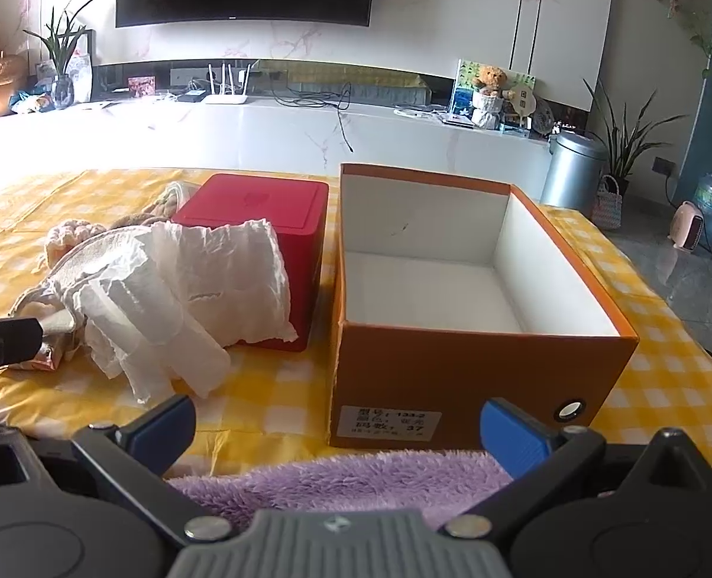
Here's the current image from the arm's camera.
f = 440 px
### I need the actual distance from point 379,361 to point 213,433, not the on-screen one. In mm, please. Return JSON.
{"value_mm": 138}

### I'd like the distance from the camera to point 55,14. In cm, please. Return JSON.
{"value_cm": 153.6}

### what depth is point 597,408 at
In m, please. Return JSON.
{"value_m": 0.290}

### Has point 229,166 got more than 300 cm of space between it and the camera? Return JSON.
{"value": false}

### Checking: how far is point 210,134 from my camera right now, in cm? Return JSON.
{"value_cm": 176.4}

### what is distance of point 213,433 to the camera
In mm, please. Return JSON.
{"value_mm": 294}

